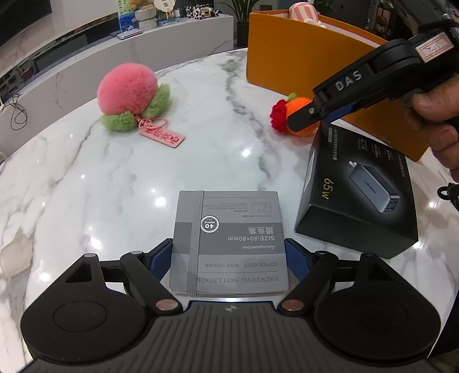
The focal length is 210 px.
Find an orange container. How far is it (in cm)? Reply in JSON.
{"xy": [301, 66], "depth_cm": 24.0}
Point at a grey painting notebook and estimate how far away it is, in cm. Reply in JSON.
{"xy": [228, 244], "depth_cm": 12.8}
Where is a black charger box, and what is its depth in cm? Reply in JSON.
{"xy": [359, 189], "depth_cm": 13.9}
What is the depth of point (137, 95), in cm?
21.8
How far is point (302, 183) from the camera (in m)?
0.200
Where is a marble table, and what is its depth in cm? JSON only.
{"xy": [72, 186], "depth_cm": 19.7}
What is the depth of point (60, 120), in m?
0.279
